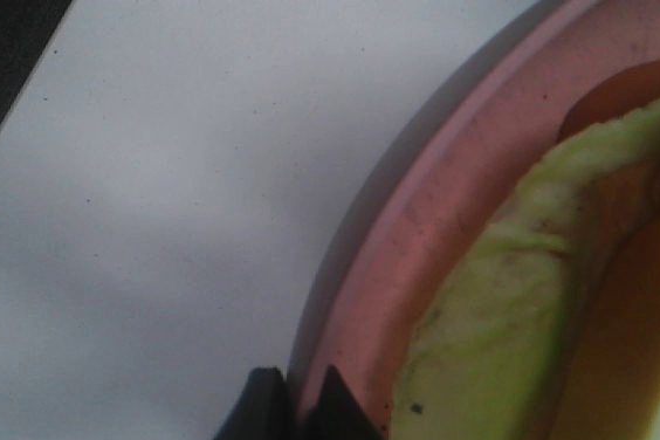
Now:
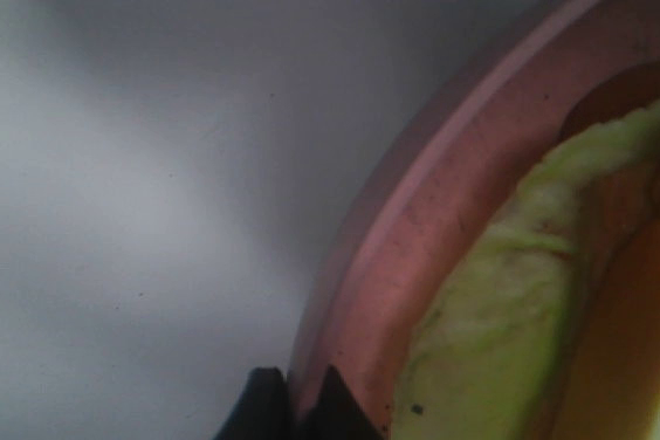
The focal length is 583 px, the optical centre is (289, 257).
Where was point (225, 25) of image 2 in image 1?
out of view
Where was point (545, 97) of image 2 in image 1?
moved
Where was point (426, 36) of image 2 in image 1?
out of view
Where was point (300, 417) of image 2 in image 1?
on the gripper
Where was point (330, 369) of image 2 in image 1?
on the gripper
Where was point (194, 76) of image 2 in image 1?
out of view
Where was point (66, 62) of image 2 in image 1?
out of view
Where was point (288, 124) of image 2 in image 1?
out of view
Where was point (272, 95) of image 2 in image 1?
out of view
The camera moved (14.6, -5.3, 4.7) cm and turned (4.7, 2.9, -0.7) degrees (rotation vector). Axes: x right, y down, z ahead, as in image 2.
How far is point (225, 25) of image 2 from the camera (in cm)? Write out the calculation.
Same point in image 1: out of view, so can't triangulate
Depth: about 20.6 cm
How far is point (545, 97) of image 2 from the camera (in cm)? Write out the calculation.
Same point in image 1: it moved, so can't triangulate
Depth: about 11.5 cm
